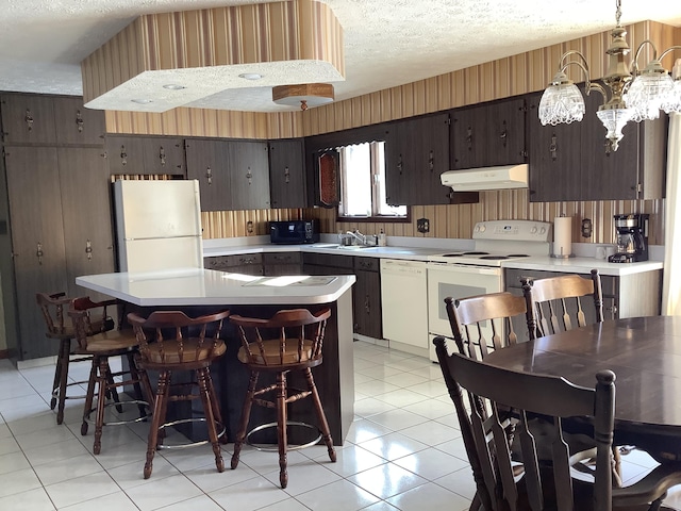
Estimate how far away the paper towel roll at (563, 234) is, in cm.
448.0
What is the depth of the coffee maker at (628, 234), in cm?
403.9
